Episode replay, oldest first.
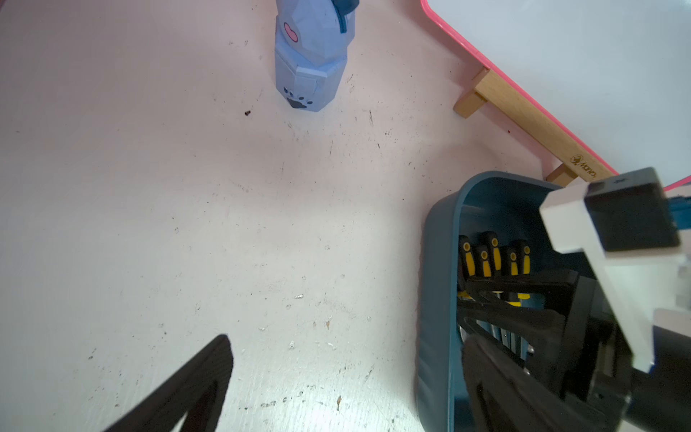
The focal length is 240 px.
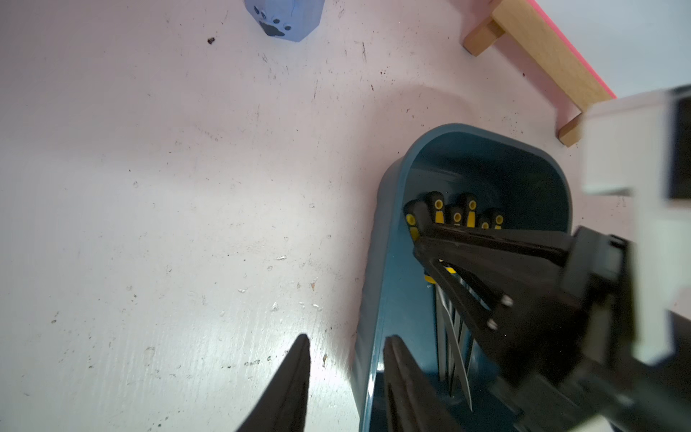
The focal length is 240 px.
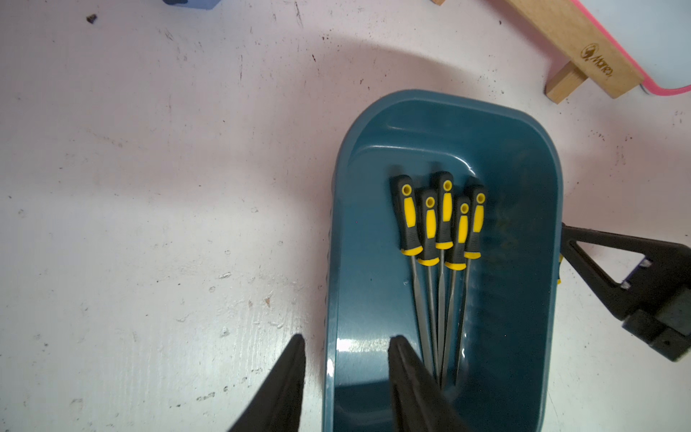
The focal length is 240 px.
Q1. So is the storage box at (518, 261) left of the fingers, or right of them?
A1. Right, I think.

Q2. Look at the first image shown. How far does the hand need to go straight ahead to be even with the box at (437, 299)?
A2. 0.092 meters or so.

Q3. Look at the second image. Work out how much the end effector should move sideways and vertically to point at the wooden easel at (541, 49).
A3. Slide 0.166 meters right and 0.112 meters up.

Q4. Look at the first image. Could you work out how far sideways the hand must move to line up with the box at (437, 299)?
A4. 0.079 meters right, more or less.

